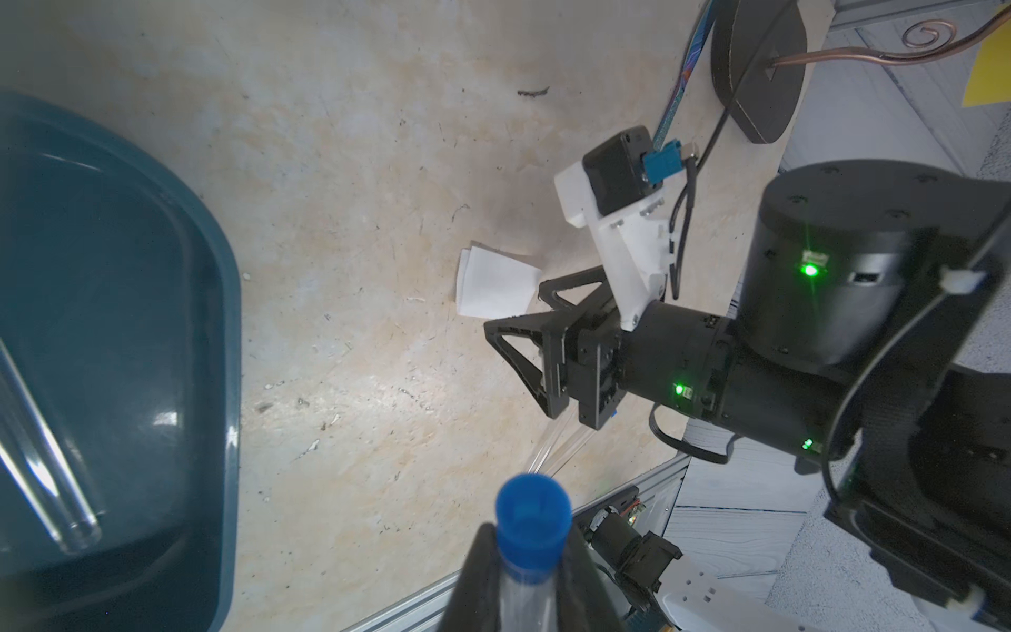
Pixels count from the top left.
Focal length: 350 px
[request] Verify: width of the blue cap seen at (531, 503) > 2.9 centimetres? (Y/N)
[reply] N
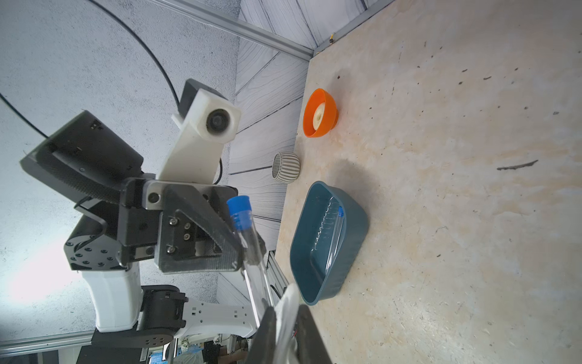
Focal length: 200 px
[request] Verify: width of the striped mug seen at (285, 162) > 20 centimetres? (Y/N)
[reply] N
